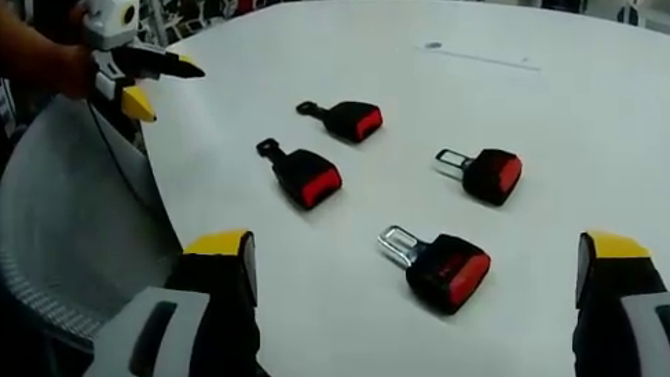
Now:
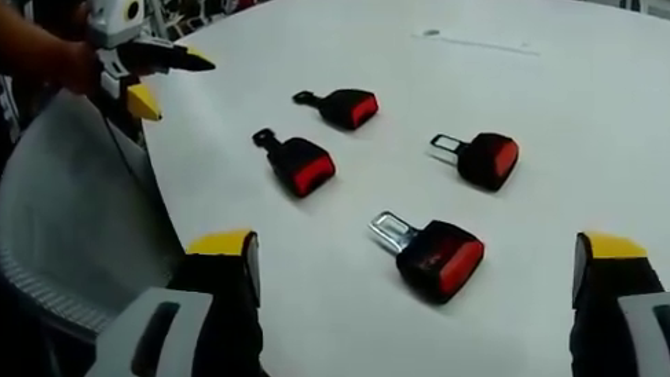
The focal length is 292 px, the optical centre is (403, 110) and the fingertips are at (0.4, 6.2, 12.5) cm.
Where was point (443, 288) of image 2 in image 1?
[452, 300]
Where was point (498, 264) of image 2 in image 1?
[503, 277]
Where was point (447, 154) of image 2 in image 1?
[452, 169]
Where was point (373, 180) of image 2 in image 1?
[380, 194]
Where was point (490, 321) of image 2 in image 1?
[495, 331]
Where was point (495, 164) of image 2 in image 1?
[500, 179]
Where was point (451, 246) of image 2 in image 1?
[460, 260]
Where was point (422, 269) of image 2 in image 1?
[432, 282]
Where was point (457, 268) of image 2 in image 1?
[465, 281]
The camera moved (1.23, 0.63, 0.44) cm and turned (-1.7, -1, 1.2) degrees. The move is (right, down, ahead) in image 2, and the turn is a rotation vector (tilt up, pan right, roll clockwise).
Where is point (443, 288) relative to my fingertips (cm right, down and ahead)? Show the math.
In image 1: (452, 300)
Lens distortion: too large to triangulate
Estimated depth ≈ 16.2 cm
Right of the camera ≈ 2.6 cm
Down from the camera ≈ 11.5 cm
Offset = (right, down, depth) − fingertips = (2.6, 11.5, 16.2) − (0.4, 6.2, 12.5) = (2.2, 5.3, 3.7) cm
Between the fingers? no
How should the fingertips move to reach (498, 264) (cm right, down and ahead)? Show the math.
In image 1: (503, 277)
Lens distortion: too large to triangulate
Estimated depth ≈ 18.9 cm
Right of the camera ≈ 7.1 cm
Down from the camera ≈ 11.6 cm
Offset = (right, down, depth) − fingertips = (7.1, 11.6, 18.9) − (0.4, 6.2, 12.5) = (6.7, 5.4, 6.4) cm
Between the fingers? no
